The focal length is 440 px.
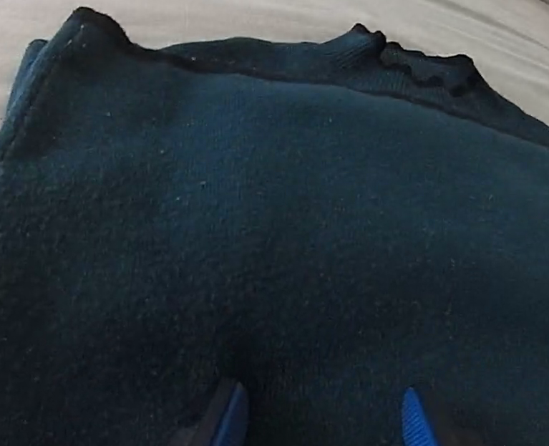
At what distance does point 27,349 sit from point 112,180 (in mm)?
67

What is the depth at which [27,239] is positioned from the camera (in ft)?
0.40

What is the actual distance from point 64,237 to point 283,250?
73 mm

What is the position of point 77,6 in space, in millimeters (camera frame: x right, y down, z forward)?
(-150, -166, 277)

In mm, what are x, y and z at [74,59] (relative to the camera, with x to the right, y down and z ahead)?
(-93, -77, 178)

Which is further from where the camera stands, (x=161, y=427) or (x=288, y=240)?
(x=288, y=240)

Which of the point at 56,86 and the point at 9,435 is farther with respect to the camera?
the point at 56,86

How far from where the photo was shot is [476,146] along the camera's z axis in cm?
22.8

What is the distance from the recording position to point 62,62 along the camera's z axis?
17.3 centimetres

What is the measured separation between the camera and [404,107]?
0.23 metres

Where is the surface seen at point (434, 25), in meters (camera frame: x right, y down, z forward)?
(0.179, -0.238, 0.452)

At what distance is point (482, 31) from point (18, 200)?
58.5 cm

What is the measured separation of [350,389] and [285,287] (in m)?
0.04

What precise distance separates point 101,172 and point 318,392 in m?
0.11

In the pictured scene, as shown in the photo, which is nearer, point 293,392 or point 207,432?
point 207,432

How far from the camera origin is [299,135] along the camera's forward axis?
0.621 feet

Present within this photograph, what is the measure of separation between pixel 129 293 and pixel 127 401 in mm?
32

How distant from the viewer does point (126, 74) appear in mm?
191

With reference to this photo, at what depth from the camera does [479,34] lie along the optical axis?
0.50m

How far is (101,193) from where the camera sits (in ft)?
0.47

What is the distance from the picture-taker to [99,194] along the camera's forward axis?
0.468ft

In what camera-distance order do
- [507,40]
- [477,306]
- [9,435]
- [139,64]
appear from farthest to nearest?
[507,40]
[139,64]
[477,306]
[9,435]

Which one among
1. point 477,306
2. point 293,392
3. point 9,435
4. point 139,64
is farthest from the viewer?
point 139,64
